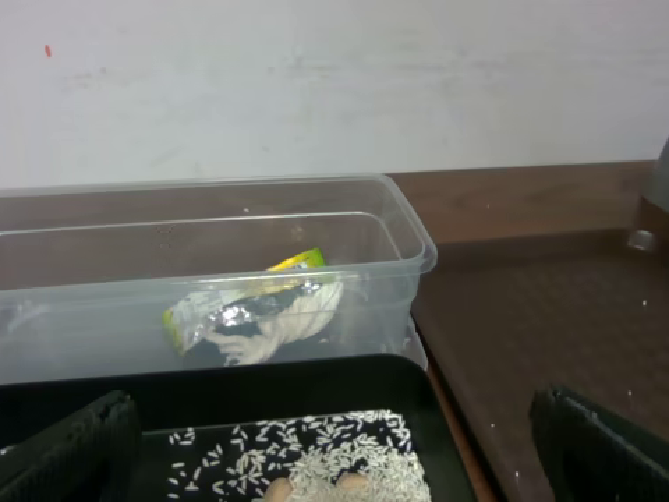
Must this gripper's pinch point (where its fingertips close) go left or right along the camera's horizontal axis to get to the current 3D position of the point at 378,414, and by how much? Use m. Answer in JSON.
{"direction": "right", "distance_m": 0.029}

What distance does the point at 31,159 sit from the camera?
1.754ft

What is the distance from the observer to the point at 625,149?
0.671 m

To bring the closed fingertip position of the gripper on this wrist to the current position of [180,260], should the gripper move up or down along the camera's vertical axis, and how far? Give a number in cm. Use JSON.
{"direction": "up", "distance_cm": 2.7}

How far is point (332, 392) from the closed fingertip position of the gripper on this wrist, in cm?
18.7

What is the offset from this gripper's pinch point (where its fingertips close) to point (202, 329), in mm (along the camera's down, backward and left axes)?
(10, -159, 73)

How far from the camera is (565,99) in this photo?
2.010 ft

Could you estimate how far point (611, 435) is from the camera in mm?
67

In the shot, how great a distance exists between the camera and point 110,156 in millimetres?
548

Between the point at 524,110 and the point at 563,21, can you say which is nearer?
the point at 563,21

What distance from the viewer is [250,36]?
50.9 centimetres

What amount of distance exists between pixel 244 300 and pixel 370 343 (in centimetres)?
8.9

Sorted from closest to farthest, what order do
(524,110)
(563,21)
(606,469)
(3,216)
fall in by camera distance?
(606,469) < (3,216) < (563,21) < (524,110)

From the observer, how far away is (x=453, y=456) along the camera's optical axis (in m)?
0.222

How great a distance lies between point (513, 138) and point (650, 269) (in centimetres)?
27.3

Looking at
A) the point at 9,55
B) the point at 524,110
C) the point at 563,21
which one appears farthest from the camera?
the point at 524,110

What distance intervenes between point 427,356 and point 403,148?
13.89 inches

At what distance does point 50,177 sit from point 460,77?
524 millimetres

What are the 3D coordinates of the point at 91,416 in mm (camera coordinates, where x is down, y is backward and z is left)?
(30, -81, 44)

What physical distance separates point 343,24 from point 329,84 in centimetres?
6.8

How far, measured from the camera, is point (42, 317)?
0.231 m

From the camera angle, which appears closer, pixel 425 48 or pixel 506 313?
pixel 506 313

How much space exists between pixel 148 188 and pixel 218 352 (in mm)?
143

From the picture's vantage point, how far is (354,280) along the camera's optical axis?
25.0cm

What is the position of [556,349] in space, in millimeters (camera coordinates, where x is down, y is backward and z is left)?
(73, -334, -164)

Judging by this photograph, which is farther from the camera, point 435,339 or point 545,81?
point 545,81

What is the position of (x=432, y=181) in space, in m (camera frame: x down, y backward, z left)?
(-0.091, -0.601, -0.130)
